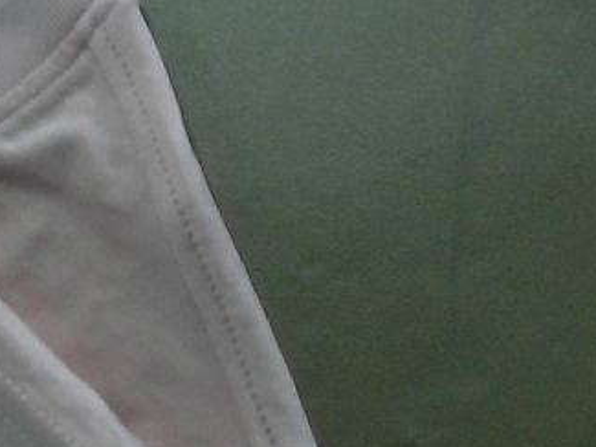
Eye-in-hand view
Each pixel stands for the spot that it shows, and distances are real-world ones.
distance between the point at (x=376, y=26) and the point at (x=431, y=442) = 7.7 centimeters
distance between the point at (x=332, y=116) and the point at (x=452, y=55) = 2.4 centimeters
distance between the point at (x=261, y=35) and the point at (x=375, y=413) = 7.4 centimeters
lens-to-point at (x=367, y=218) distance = 16.0 centimeters
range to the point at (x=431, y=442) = 15.6 centimeters
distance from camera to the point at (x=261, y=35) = 16.4 centimeters
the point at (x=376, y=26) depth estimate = 16.3 centimeters
